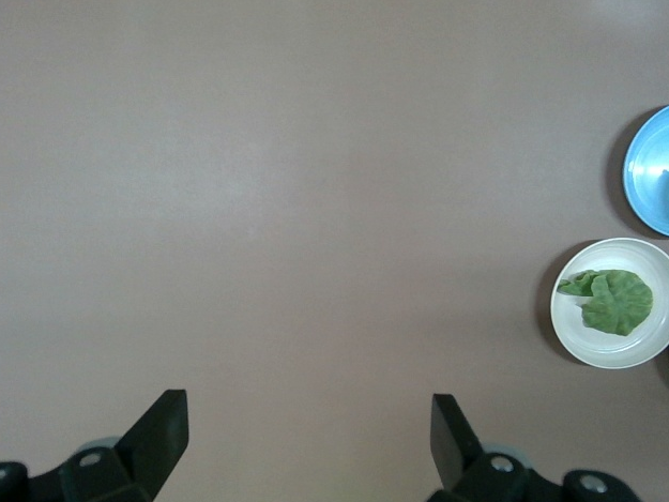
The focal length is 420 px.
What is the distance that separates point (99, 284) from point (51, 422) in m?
0.250

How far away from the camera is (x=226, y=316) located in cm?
64.9

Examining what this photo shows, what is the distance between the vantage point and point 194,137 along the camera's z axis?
62.5 cm

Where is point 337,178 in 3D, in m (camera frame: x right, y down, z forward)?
(0.005, -0.109, 0.625)

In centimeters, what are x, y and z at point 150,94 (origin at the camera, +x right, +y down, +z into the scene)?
(-27.5, -23.4, 62.1)

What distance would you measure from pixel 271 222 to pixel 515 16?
464mm

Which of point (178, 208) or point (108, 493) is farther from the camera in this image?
point (178, 208)

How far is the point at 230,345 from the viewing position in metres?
0.654

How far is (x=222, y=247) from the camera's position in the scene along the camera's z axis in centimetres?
64.0

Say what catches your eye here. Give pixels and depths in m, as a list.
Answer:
- lettuce [612, 301]: 0.609 m

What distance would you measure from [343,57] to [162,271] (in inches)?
16.70

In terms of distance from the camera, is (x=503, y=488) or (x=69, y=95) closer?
(x=503, y=488)

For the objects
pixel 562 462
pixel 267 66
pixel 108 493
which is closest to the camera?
pixel 108 493

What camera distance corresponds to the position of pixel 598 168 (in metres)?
0.614

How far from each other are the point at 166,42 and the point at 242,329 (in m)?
0.445

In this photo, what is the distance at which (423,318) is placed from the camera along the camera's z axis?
64.2cm

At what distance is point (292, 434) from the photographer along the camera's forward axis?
0.664m

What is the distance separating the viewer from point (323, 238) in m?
0.634
